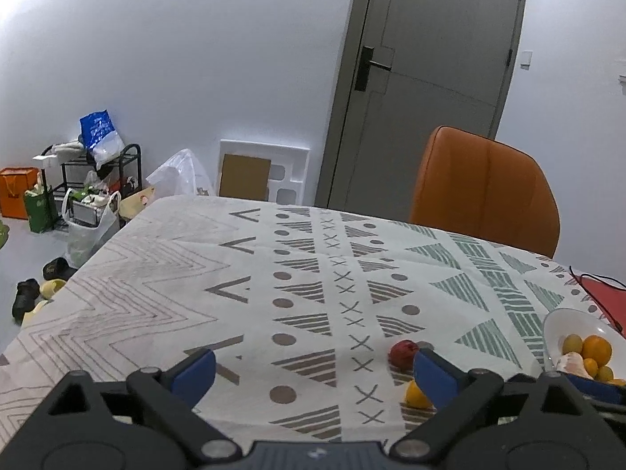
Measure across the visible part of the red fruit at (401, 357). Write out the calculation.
Actual span ≈ 2.5 cm
Endpoints: (398, 368), (407, 339)
Apparent span = √((407 − 398)² + (368 − 339)²) = 30 px
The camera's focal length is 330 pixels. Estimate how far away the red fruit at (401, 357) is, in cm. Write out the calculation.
Depth = focal length × actual span ÷ apparent span = 330 × 2.5 ÷ 30 = 27.5 cm
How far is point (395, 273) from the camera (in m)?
0.366
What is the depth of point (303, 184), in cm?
166.4
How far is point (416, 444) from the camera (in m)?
0.061
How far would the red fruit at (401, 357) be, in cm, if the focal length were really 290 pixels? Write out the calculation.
Depth = focal length × actual span ÷ apparent span = 290 × 2.5 ÷ 30 = 24.2 cm
